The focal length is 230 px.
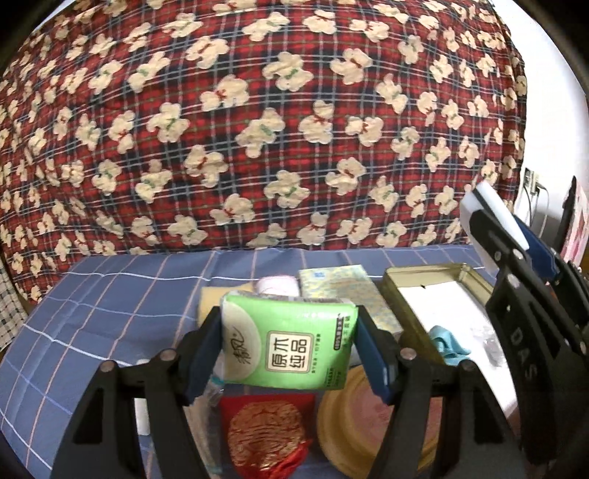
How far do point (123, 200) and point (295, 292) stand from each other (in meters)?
0.358

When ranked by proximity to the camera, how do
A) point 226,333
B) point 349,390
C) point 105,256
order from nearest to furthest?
point 226,333 → point 349,390 → point 105,256

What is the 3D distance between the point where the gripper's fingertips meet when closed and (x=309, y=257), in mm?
294

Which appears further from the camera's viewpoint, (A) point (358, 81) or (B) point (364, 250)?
(B) point (364, 250)

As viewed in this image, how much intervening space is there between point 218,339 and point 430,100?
52.7 cm

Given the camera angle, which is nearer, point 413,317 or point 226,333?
point 226,333

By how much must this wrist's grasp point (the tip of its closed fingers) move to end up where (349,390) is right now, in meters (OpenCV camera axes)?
(0.048, 0.072, 0.014)

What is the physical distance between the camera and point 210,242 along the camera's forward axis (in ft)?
1.375

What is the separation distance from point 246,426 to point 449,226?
59.6 cm

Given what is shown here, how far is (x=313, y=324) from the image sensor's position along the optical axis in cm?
10.1

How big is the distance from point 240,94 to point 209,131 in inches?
3.03

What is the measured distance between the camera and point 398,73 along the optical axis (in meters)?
0.282

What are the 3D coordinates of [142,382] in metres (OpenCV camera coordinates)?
(-0.054, 0.049, 0.061)

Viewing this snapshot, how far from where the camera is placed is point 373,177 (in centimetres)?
39.2

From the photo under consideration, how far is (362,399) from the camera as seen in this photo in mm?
136

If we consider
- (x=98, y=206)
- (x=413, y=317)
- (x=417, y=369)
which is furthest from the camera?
(x=98, y=206)

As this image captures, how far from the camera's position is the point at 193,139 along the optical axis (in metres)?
0.305

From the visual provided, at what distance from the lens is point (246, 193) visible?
0.373 metres

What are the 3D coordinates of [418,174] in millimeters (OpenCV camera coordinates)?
(278, -166, 402)

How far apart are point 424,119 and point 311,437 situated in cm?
53.0

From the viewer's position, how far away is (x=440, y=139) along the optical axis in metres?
0.364

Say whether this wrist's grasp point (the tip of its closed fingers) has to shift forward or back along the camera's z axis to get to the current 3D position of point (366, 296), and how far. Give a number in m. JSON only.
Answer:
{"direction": "forward", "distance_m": 0.112}

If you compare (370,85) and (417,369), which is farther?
(370,85)

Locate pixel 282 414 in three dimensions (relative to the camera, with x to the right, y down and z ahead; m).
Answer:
(-0.004, 0.125, 0.141)

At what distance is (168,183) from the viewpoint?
0.339 m

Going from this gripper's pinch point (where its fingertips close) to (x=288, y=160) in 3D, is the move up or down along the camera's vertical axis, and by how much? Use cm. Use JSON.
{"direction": "up", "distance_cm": 18.7}

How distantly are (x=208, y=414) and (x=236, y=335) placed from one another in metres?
0.117
